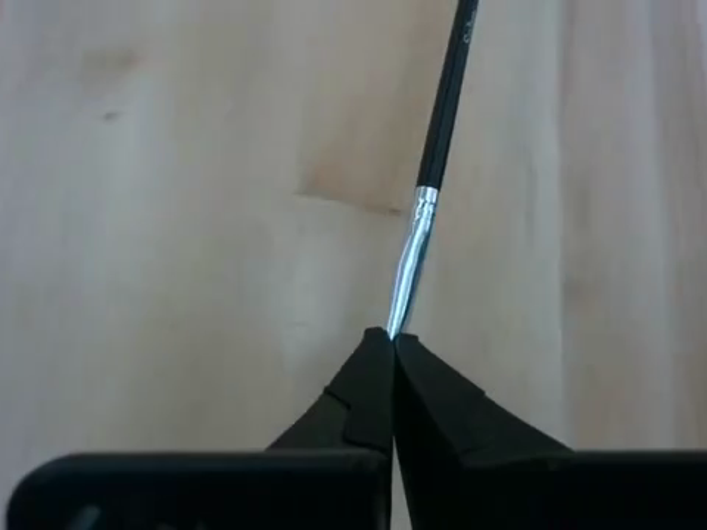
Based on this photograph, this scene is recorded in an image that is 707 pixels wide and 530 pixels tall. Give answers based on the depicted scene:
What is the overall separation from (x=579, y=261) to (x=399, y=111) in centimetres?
7.6

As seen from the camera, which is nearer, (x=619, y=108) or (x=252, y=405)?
(x=252, y=405)

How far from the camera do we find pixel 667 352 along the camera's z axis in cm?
15.9

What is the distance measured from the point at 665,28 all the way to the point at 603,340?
130 millimetres

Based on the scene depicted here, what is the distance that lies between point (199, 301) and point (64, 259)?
35 mm

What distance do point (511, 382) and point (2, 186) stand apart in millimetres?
148

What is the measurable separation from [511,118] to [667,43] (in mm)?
84

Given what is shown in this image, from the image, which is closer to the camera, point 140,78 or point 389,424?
point 389,424

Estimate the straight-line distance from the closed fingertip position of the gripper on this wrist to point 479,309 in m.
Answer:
0.046

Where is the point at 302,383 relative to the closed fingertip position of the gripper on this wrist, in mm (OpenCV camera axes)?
(-22, 11, 17)

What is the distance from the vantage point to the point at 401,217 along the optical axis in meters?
0.144

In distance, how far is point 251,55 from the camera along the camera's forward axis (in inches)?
5.56

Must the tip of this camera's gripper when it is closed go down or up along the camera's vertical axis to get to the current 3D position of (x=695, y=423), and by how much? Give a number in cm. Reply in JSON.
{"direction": "down", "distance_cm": 3.2}

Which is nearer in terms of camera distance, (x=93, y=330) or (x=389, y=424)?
(x=389, y=424)

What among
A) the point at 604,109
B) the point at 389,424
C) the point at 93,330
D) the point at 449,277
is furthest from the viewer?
the point at 604,109

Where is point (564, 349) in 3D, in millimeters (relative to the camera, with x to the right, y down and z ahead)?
(66, 26, 149)

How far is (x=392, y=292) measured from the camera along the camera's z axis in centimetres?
13.4

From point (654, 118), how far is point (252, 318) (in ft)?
0.537

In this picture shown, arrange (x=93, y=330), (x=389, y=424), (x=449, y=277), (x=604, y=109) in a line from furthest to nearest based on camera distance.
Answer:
(x=604, y=109) → (x=449, y=277) → (x=93, y=330) → (x=389, y=424)

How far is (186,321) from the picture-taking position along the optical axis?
122 mm

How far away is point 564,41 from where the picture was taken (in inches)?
6.85

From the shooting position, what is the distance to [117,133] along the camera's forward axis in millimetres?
127

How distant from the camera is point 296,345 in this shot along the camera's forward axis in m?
0.128

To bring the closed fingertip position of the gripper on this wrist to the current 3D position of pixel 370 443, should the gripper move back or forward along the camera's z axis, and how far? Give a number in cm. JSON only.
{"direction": "back", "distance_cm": 5.0}

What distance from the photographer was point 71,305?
11.6 cm

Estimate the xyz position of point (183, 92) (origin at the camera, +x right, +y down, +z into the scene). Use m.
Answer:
(-0.048, -0.049, 0.134)

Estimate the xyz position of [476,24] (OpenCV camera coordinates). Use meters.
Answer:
(0.042, -0.083, 0.165)
